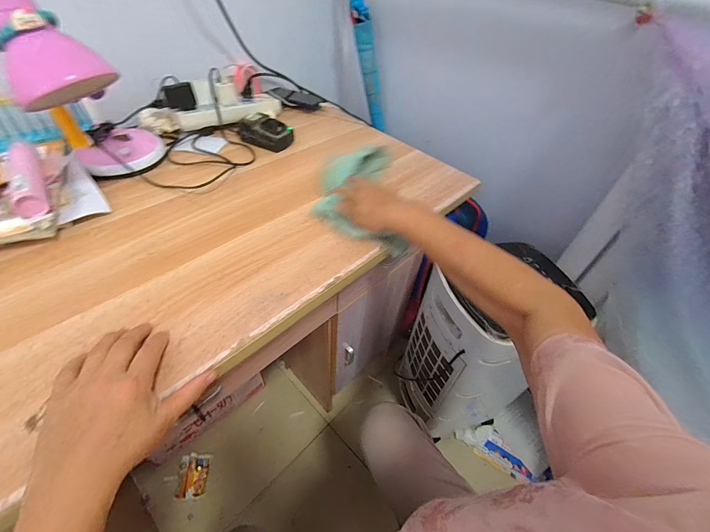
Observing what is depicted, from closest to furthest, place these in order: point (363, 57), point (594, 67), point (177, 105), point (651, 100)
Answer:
point (651, 100)
point (594, 67)
point (177, 105)
point (363, 57)

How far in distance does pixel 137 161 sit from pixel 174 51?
1.007 feet

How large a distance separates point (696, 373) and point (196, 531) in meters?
1.129

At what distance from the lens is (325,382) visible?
34.93 inches

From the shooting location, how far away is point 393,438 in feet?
1.743

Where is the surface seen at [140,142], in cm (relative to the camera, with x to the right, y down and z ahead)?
(-38.8, -22.3, 56.7)

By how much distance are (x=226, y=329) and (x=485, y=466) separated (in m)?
0.913

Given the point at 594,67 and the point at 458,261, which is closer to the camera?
the point at 458,261

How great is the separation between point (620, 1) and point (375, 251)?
55.5 cm

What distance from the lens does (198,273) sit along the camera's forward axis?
1.356 ft

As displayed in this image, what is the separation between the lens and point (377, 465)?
1.731ft

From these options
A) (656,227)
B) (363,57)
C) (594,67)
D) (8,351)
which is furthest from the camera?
(363,57)

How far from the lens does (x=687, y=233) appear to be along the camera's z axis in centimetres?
49.4

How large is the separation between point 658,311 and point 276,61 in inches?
41.84

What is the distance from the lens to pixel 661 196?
492mm

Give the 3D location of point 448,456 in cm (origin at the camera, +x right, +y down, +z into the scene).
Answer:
(28.1, 56.9, 93.9)

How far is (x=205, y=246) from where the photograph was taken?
45.9 centimetres

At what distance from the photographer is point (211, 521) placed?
0.790m

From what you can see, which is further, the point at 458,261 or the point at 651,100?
the point at 651,100

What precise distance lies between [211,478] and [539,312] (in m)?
0.925

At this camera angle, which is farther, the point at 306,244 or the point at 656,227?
the point at 656,227

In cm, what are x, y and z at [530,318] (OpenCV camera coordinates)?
(18.8, 5.6, 33.7)

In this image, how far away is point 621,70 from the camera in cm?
51.0
